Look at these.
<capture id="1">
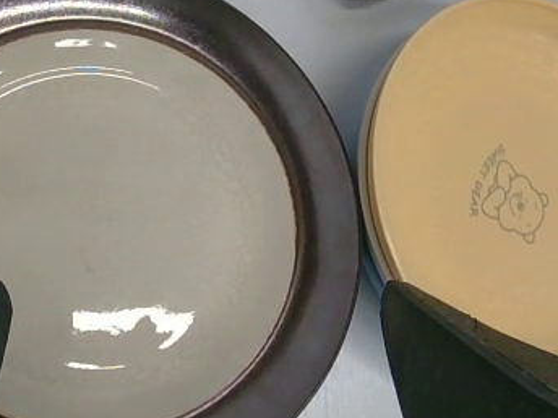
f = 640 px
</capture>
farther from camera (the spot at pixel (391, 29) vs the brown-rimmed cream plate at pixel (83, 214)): spot at pixel (391, 29)
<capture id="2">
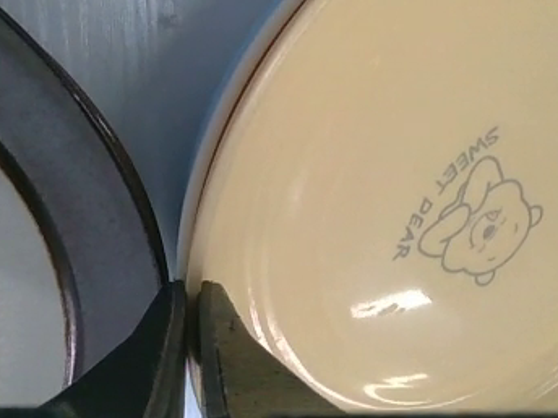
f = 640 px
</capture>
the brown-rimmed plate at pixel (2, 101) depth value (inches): 5.0
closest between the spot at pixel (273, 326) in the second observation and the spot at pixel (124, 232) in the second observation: spot at pixel (124, 232) in the second observation
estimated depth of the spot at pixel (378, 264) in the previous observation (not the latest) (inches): 11.1
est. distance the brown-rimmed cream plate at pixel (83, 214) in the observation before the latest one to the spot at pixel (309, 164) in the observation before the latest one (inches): 4.0
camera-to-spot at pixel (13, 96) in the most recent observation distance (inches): 5.0
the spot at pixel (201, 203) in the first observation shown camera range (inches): 11.0
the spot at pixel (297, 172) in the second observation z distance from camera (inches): 6.3
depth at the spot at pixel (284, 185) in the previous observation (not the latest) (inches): 11.4
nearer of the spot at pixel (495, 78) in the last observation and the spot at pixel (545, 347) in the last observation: spot at pixel (495, 78) in the last observation
